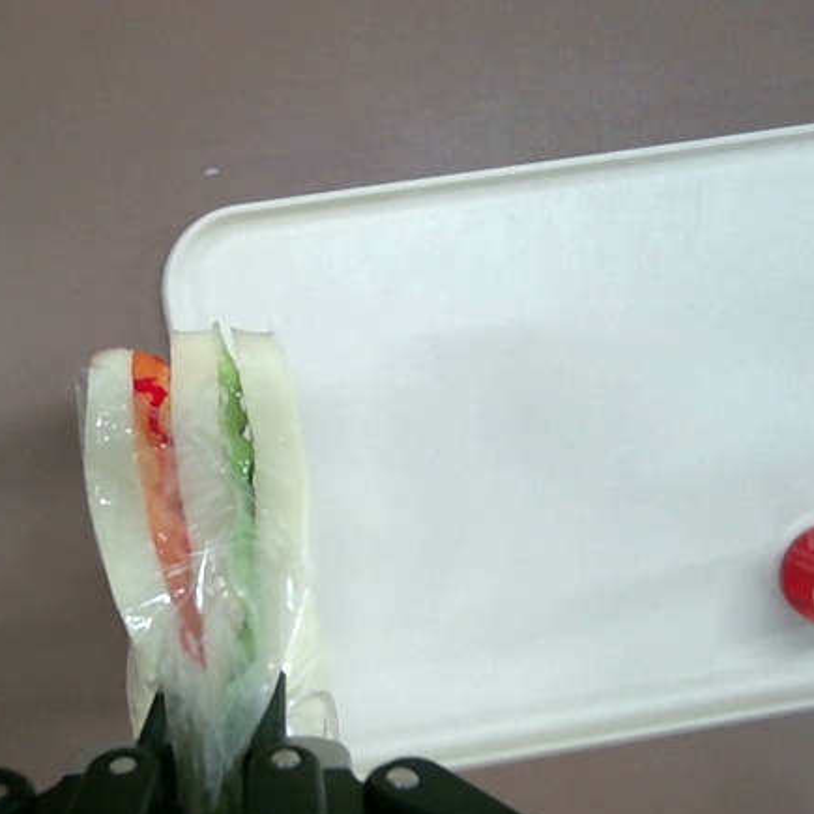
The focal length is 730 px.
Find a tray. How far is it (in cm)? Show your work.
Pixel: (588, 378)
Opposite edges: (535, 165), (617, 740)
Apparent size = √((617 − 535)² + (740 − 165)²) = 581 px
Real size ≈ 27.6 cm
Distance = focal length × real size / apparent size = 730 × 27.6 / 581 = 34.7 cm
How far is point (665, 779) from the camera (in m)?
0.367
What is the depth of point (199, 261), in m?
0.308
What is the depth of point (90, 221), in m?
0.305
